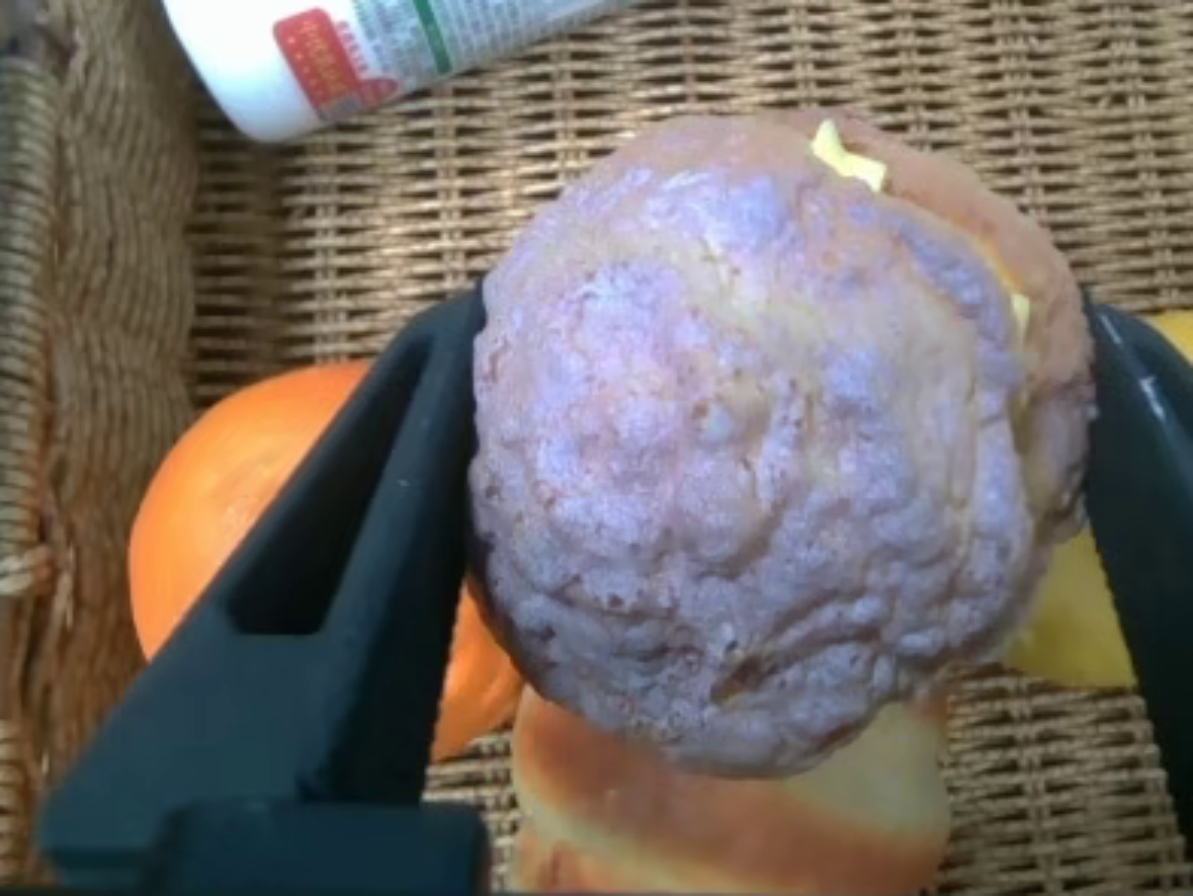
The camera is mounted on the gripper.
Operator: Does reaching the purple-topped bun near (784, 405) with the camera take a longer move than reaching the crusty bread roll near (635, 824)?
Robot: no
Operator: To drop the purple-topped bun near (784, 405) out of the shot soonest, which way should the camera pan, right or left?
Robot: left
